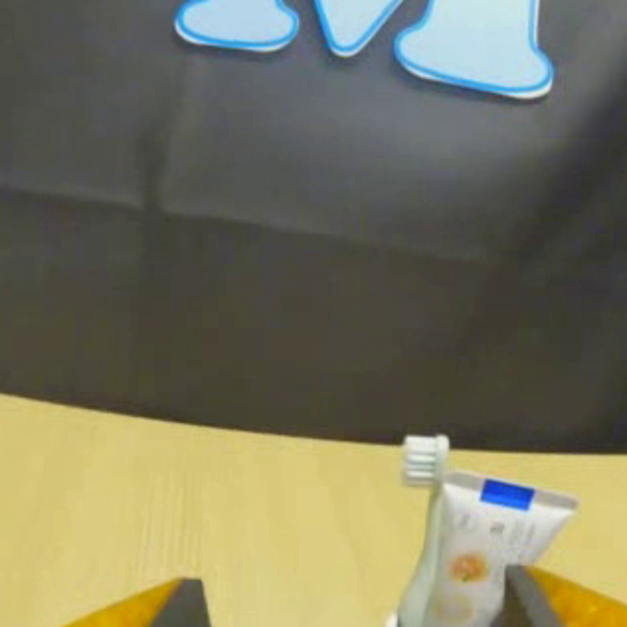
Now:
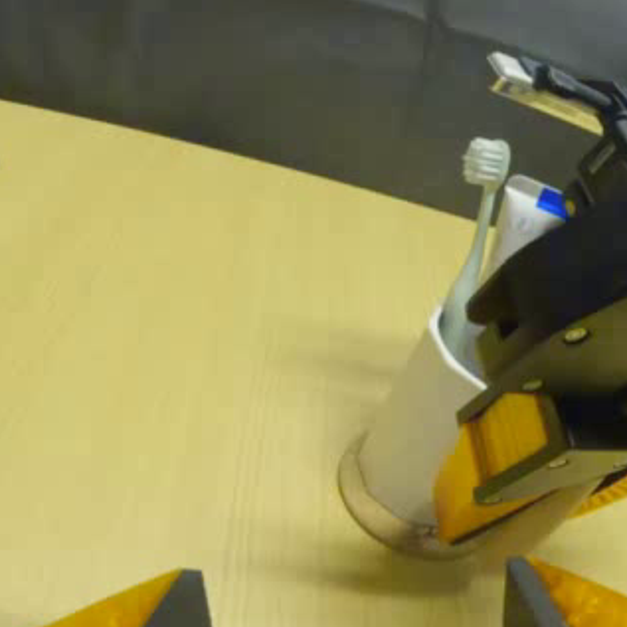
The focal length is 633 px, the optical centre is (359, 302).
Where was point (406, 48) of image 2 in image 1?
[124, 244]
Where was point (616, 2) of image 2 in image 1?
[351, 141]
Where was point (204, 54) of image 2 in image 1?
out of view
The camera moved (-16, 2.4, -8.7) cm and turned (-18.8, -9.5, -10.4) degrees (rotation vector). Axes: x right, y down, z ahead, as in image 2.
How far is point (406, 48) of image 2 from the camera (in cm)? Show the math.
Match in image 1: (124, 244)
Lens distortion: too large to triangulate
Depth ~ 69.9 cm
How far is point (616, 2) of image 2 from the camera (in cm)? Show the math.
Match in image 1: (351, 141)
Lens distortion: too large to triangulate
Depth ~ 66.0 cm
